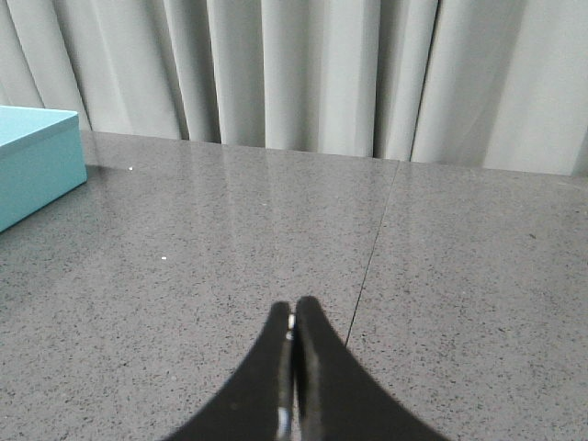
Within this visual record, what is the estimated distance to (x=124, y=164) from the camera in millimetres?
720

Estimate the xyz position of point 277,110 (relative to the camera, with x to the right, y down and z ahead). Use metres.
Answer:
(-0.023, -0.163, 0.742)

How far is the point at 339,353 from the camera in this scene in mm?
85

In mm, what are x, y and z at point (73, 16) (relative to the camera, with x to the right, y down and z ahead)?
(-375, -333, 788)

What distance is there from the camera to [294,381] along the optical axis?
0.091 meters

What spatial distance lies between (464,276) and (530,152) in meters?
0.314

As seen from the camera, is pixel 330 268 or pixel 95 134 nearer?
pixel 330 268

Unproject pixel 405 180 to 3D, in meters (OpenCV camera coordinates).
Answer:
(0.164, -0.042, 0.647)

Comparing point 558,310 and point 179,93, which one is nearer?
point 558,310

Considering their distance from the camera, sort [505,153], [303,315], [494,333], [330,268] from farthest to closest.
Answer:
1. [505,153]
2. [330,268]
3. [494,333]
4. [303,315]

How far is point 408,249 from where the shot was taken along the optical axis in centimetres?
49.8

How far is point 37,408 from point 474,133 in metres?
0.639

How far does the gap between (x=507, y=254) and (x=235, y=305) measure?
29.2cm

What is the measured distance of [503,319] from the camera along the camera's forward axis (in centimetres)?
39.9

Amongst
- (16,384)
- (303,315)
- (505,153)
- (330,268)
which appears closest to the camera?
(303,315)

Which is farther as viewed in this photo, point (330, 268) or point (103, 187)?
point (103, 187)

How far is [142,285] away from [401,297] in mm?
254

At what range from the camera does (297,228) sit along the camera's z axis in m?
0.542

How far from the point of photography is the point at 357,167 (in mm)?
693

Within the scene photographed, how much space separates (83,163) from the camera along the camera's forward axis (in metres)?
0.651

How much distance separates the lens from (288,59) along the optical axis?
70.3 cm

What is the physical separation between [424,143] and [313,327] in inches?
25.27

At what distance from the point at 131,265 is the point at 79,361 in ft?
0.431
